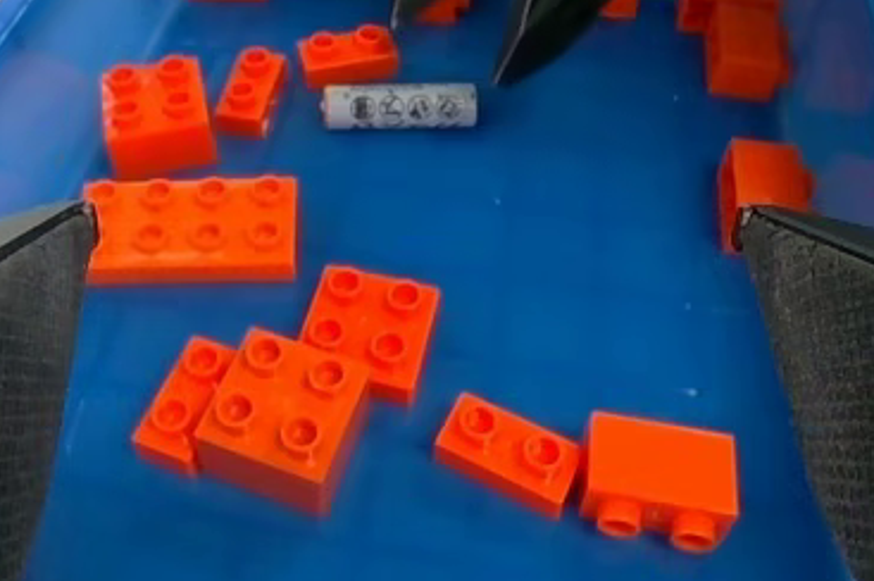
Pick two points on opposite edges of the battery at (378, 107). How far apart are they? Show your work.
Physical size ≈ 4.5 cm
Edges: (322, 107), (477, 107)
Size in pixels = 477 − 322 = 155 px
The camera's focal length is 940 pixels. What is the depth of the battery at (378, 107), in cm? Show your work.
Depth = focal length × physical size ÷ size in pixels = 940 × 4.5 ÷ 155 = 27.3 cm
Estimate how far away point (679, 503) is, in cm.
18.9
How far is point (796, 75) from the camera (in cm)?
27.5
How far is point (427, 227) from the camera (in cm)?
25.9
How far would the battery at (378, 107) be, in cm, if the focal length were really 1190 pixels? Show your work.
Depth = focal length × physical size ÷ size in pixels = 1190 × 4.5 ÷ 155 = 34.5 cm
